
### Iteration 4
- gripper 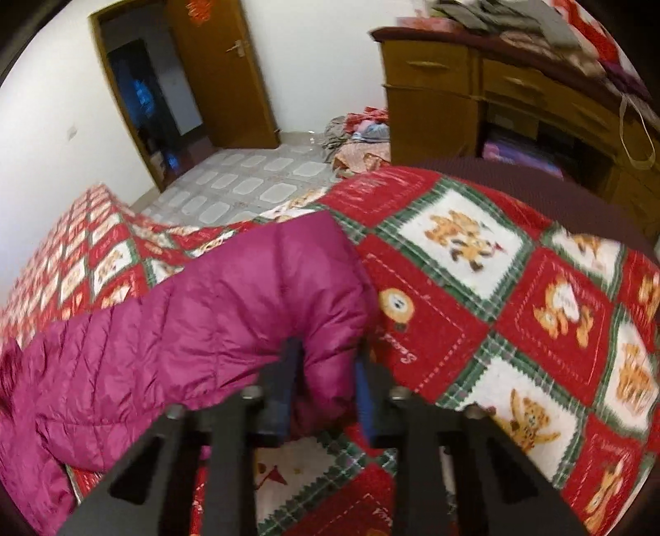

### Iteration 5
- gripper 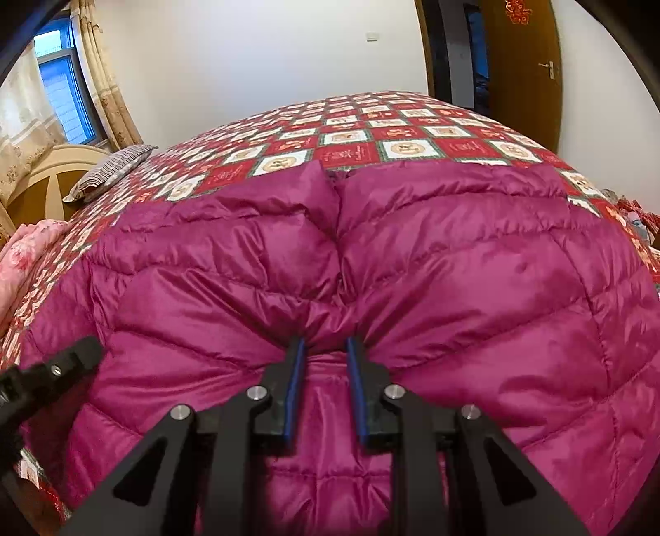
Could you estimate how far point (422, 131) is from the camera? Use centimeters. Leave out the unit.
26.9
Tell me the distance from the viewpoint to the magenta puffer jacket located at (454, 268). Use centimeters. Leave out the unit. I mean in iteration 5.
11.1
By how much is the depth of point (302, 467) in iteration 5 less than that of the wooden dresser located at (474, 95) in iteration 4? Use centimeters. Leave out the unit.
41.8
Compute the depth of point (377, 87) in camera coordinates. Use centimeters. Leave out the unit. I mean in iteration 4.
109.9
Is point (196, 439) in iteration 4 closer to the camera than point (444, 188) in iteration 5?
Yes.
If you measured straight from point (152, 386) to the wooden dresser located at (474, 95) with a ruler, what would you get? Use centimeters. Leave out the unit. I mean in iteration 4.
90.4
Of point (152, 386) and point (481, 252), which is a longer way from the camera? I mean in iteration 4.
point (481, 252)
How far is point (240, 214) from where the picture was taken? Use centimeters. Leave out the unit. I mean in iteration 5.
15.0
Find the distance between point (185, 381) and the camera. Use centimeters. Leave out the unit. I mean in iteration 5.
10.7
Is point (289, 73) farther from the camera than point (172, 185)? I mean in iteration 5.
Yes.
